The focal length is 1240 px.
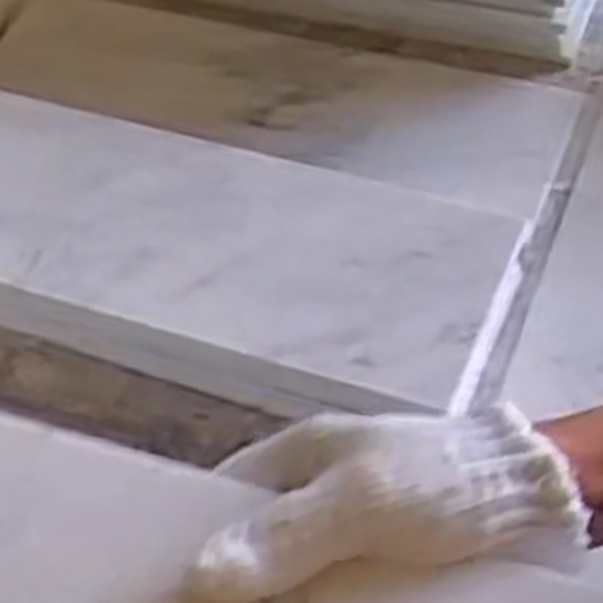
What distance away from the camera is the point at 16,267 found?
2.550ft

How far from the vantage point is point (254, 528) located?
391mm

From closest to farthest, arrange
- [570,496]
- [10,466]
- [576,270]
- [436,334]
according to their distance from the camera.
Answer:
1. [570,496]
2. [10,466]
3. [436,334]
4. [576,270]

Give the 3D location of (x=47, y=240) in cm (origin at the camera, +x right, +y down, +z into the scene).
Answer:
(-15.8, -3.8, 78.3)

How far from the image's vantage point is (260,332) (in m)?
0.729

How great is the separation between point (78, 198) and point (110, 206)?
2.4cm

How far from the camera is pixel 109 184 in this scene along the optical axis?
0.806 m

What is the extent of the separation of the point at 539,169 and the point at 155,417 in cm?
30.9

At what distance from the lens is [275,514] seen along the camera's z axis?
1.291 ft

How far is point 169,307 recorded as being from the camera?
74.3cm

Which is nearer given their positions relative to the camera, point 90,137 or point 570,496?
point 570,496

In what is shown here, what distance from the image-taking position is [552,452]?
394mm

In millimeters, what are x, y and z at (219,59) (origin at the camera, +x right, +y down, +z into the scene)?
(-62, -182, 940)

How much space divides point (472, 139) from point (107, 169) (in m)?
0.253

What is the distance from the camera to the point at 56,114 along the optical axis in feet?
2.807

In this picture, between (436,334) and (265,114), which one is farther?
(265,114)

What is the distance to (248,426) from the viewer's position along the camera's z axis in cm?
75.7

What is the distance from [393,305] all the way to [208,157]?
17.2 centimetres

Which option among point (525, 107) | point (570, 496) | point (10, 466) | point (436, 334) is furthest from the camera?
point (525, 107)

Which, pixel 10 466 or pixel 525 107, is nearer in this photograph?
pixel 10 466

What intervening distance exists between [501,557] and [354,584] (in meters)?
0.047

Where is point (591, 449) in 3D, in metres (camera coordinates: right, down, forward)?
(0.095, 0.048, 0.404)

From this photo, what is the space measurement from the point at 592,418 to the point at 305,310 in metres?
0.339
